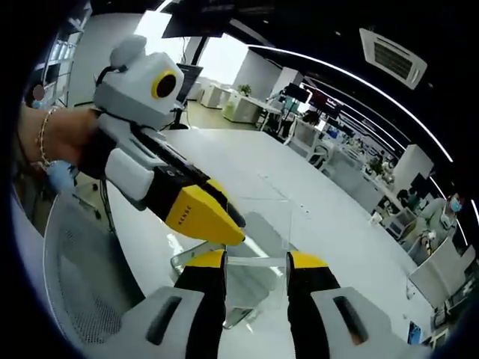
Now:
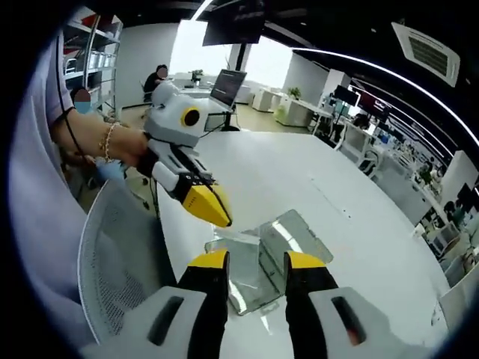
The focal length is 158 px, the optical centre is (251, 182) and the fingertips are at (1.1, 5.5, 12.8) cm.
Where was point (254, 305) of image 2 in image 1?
[235, 314]
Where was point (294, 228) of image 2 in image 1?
[258, 230]
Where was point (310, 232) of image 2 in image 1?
[275, 233]
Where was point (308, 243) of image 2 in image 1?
[275, 244]
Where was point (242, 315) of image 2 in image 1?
[226, 326]
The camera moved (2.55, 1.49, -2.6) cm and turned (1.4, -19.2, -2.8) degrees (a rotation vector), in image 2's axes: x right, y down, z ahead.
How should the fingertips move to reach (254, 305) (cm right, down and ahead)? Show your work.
In image 1: (235, 314)
Lens distortion: too large to triangulate
Depth by eye ~ 21.9 cm
Right of the camera ~ 0.5 cm
Down from the camera ~ 22.1 cm
Offset = (right, down, depth) - fingertips = (0.5, 22.1, 21.9) - (1.1, 5.5, 12.8) = (-0.6, 16.6, 9.1) cm
Between the fingers? no
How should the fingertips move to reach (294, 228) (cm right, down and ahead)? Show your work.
In image 1: (258, 230)
Lens distortion: too large to triangulate
Depth by eye ~ 36.2 cm
Right of the camera ~ 10.5 cm
Down from the camera ~ 11.2 cm
Offset = (right, down, depth) - fingertips = (10.5, 11.2, 36.2) - (1.1, 5.5, 12.8) = (9.4, 5.7, 23.4) cm
Between the fingers? no
